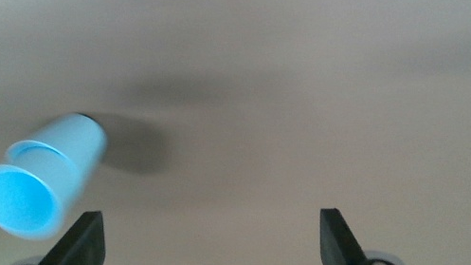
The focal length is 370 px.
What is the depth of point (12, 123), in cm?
45.2
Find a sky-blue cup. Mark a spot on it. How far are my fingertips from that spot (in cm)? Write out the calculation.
Where the fingertips would meet: pixel (214, 214), depth ≈ 16.4 cm
Sky-blue cup: pixel (28, 193), depth ≈ 34.3 cm
Forward = object depth − fingertip depth = 34.3 − 16.4 = 17.9 cm
Right of the fingertips ≈ -18.7 cm
Down from the fingertips ≈ 4.7 cm
Straight-line distance = √(forward² + right² + down²) = √(17.9² + (-18.7)² + 4.7²) = 26.3 cm
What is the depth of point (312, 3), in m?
0.358
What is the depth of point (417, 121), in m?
0.389
